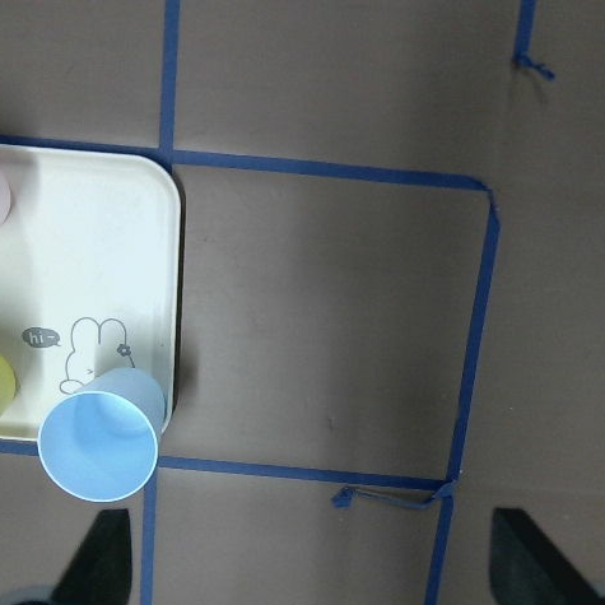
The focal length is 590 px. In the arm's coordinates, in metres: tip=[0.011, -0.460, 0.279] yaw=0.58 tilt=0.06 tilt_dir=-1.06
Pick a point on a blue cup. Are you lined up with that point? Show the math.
Blue cup: at (98, 438)
Going straight down, the gripper lands at: (291, 319)
Error right in the image ≈ -0.146 m
Error up in the image ≈ -0.084 m
Image right, in the arm's axes = (cos(yaw), sin(yaw)) = (cos(0.58), sin(0.58)) = (0.836, 0.548)
Image up, in the arm's axes = (-sin(yaw), cos(yaw)) = (-0.548, 0.836)
Move = error right * image right + error up * image up = -0.146 * (0.836, 0.548) + (-0.084) * (-0.548, 0.836) = (-0.076, -0.150) m
Target = tip + move = (0.011, -0.460) + (-0.076, -0.150) = (-0.065, -0.610) m
Distance to move = sqrt((-0.076)^2 + (-0.150)^2) = 0.168 m
Lined up (within 0.02 m)? 0.168 >= 0.02, so no
